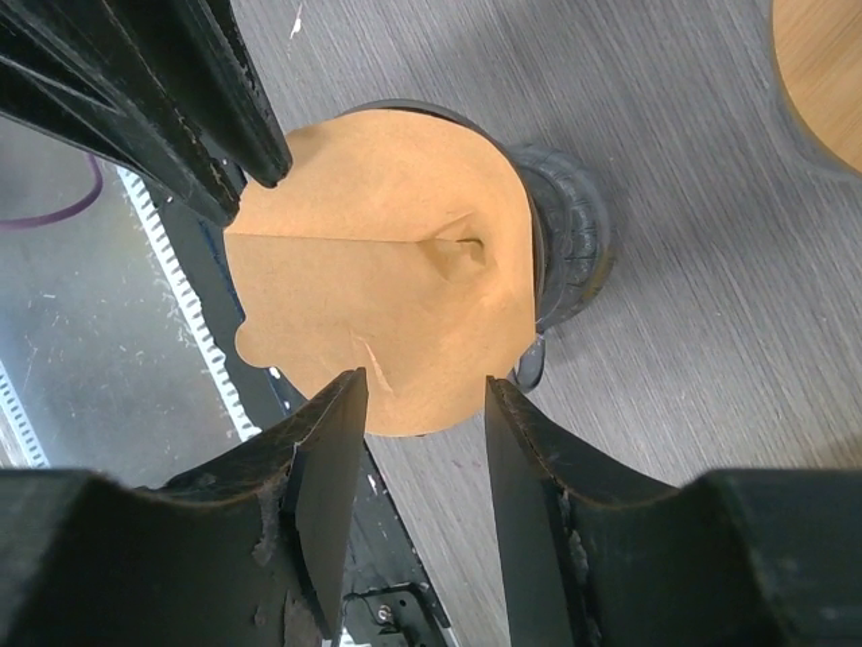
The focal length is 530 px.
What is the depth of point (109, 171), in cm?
48.6
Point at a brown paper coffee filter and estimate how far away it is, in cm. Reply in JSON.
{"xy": [384, 262], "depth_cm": 20.6}
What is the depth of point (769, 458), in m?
0.30
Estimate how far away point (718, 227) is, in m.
0.29
